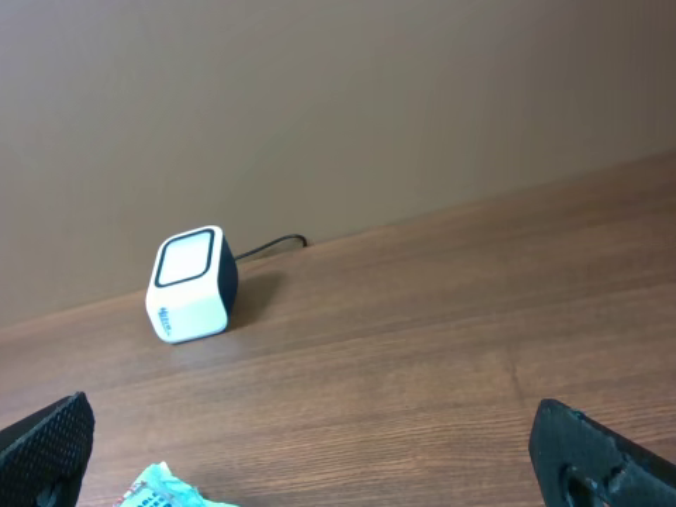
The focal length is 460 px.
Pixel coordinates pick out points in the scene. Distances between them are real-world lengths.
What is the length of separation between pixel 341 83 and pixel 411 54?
0.087 m

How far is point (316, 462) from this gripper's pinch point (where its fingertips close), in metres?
0.248

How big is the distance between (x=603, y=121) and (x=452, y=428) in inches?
17.45

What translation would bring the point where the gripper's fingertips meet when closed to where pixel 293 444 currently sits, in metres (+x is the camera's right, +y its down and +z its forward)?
(-0.027, 0.107, 0.241)

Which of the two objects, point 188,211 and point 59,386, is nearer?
point 59,386

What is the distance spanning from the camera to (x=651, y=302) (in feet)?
1.182

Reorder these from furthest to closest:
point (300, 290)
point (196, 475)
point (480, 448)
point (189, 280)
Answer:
1. point (300, 290)
2. point (189, 280)
3. point (196, 475)
4. point (480, 448)

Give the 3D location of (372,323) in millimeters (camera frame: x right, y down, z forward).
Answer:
(33, 67, 443)

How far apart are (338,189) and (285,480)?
0.385 meters

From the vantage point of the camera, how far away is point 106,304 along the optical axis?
67.9cm

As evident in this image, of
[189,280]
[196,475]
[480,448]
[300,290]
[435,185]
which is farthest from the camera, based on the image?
[435,185]

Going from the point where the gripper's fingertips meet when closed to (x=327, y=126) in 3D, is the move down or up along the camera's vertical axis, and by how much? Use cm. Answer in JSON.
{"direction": "up", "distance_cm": 19.4}

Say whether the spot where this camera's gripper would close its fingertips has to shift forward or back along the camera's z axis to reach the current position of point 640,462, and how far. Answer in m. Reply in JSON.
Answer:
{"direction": "back", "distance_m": 0.026}

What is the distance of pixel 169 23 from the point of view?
0.516 metres

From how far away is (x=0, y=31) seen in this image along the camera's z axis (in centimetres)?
52.2

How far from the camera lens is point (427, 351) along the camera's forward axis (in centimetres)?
38.4

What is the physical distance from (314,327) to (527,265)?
0.216 m

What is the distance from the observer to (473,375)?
34.8cm

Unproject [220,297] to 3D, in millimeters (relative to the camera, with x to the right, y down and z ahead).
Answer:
(-128, 48, 492)

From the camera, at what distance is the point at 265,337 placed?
0.474 metres

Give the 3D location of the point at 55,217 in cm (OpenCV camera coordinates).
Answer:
(-41.1, -5.2, 63.8)

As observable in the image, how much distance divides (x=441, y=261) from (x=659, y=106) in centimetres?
32.3

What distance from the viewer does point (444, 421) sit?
0.317m

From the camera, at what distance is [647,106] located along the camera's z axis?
1.813ft

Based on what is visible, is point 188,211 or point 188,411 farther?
point 188,211

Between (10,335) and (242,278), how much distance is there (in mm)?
409

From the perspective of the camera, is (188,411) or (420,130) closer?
(188,411)
